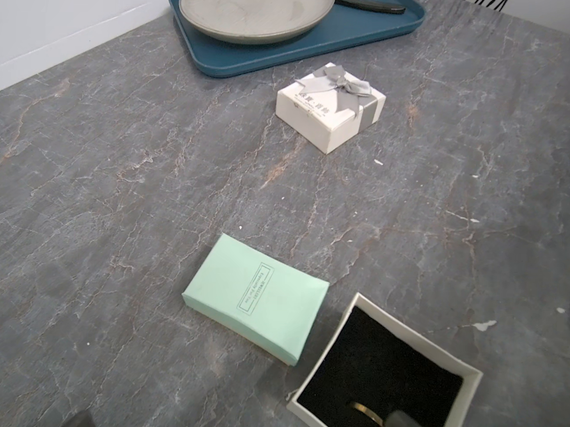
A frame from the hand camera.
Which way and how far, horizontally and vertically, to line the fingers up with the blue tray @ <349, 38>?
Right by 13.1 cm, then up by 14.1 cm
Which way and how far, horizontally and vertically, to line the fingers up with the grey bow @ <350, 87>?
Right by 10.6 cm, then up by 9.1 cm
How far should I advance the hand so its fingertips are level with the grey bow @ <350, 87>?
26.4 cm
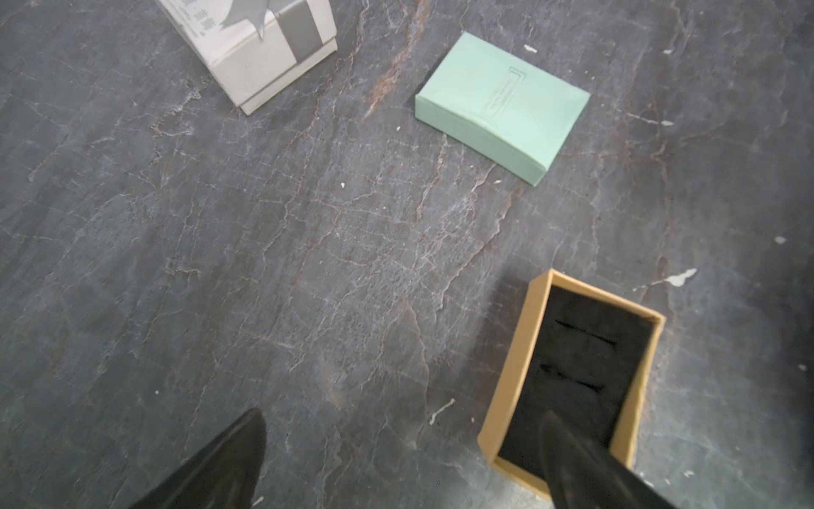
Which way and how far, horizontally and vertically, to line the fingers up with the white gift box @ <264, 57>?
Left by 7.9 cm, then up by 10.9 cm
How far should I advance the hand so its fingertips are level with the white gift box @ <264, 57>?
12.8 cm
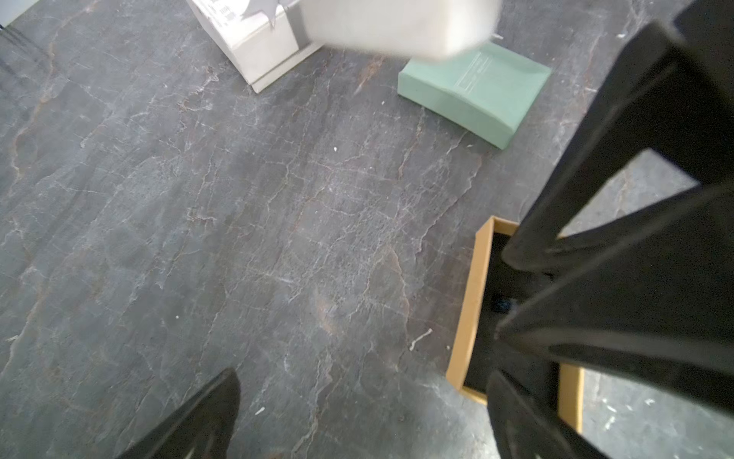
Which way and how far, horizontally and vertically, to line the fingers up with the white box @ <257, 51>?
Left by 7.1 cm, then up by 11.0 cm
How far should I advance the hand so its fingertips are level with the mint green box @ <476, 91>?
11.4 cm
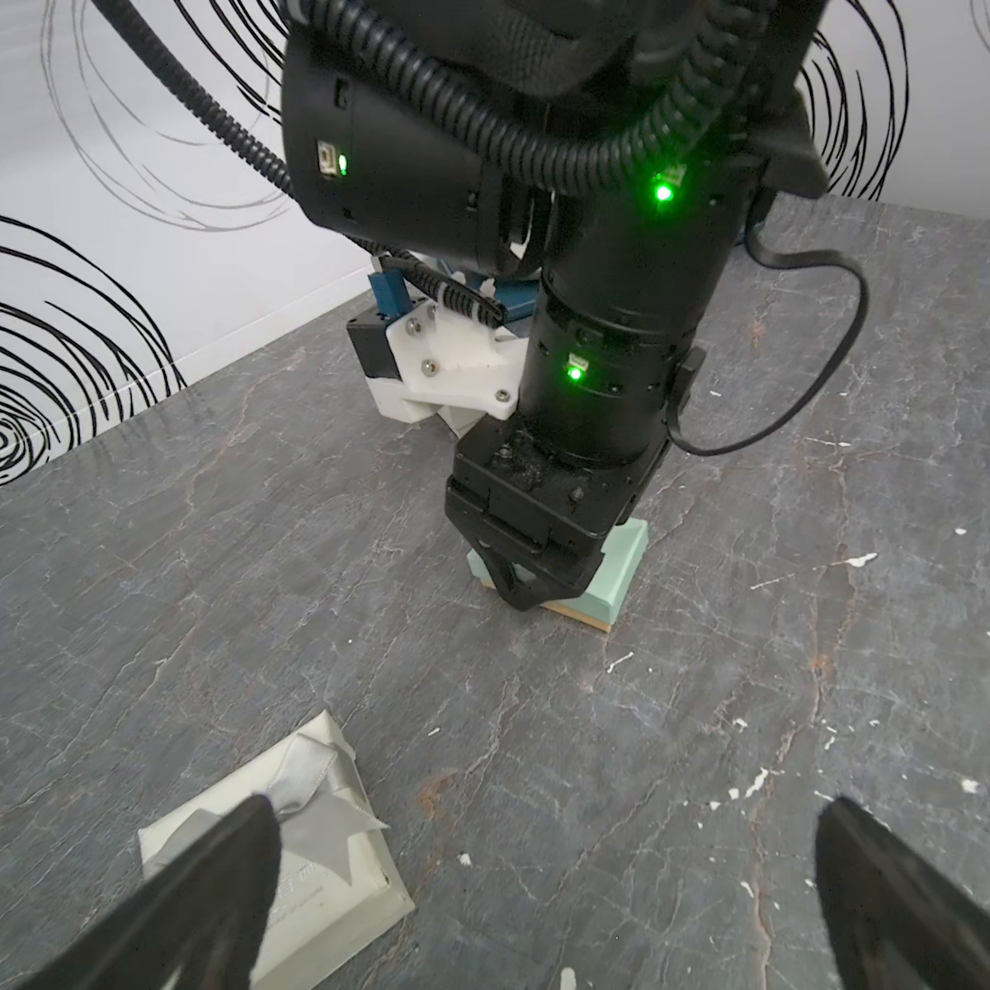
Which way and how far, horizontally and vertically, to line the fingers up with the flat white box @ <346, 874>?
Left by 6.8 cm, then down by 10.1 cm
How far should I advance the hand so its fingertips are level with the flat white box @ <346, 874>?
5.0 cm
